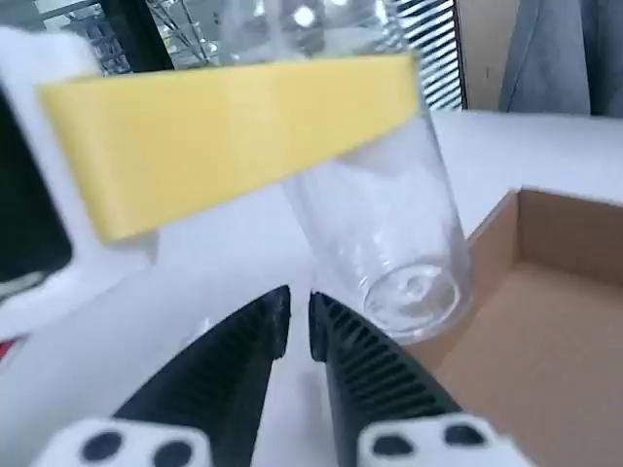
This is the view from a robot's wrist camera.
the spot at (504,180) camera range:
40cm
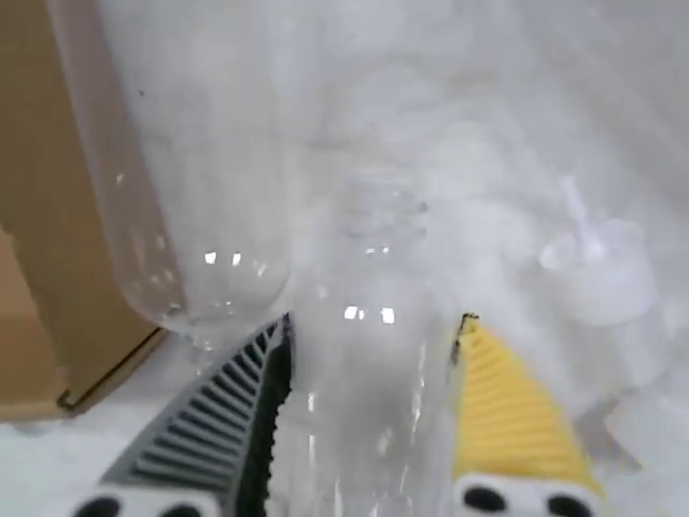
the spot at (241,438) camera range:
9cm
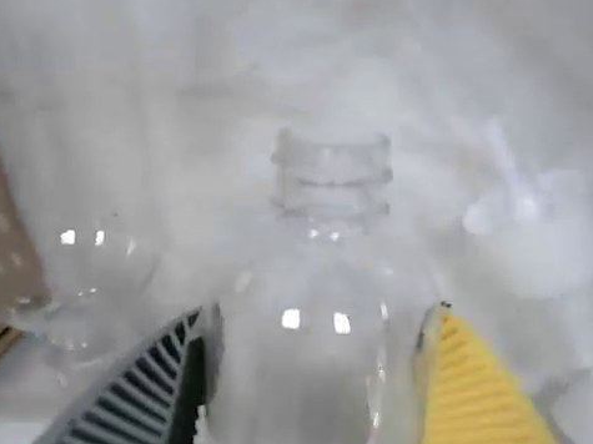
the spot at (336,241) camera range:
12cm
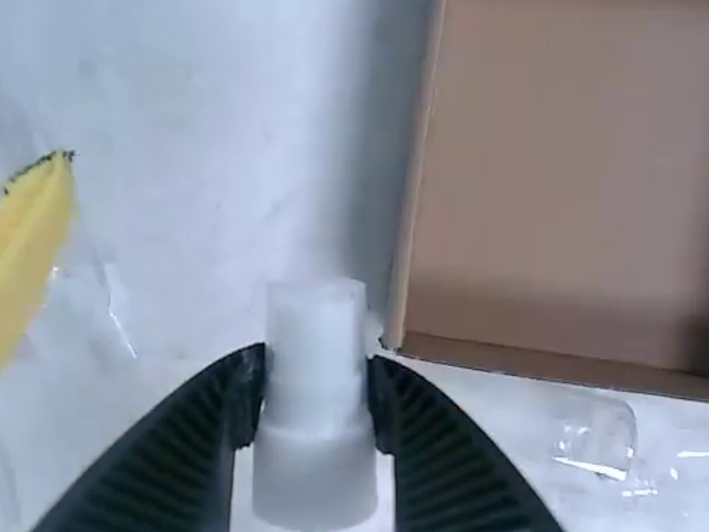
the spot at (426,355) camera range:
25cm
